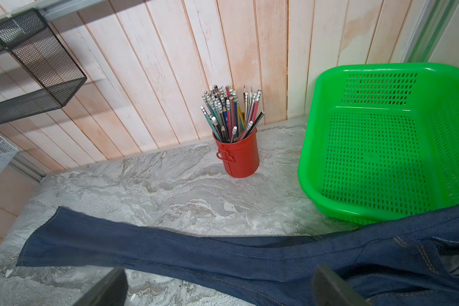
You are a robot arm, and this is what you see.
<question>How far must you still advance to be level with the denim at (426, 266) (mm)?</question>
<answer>108 mm.</answer>
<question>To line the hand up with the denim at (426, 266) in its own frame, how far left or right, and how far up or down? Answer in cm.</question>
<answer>Right by 26.0 cm and down by 12.8 cm.</answer>
